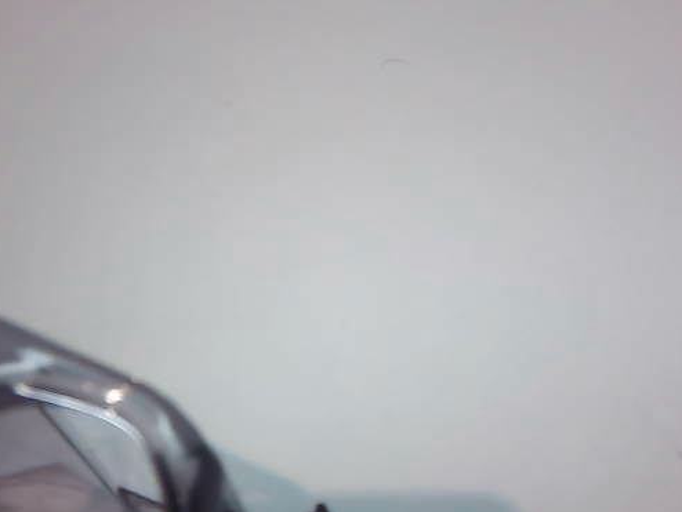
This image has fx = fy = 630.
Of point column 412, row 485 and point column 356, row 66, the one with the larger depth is point column 356, row 66.
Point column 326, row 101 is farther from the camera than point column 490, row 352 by 60mm.
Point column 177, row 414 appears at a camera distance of 157mm.
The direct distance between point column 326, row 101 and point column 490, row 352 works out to 107mm.
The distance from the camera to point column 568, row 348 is 158mm.
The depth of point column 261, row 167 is 203mm.
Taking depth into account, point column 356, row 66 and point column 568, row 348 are 126mm apart.
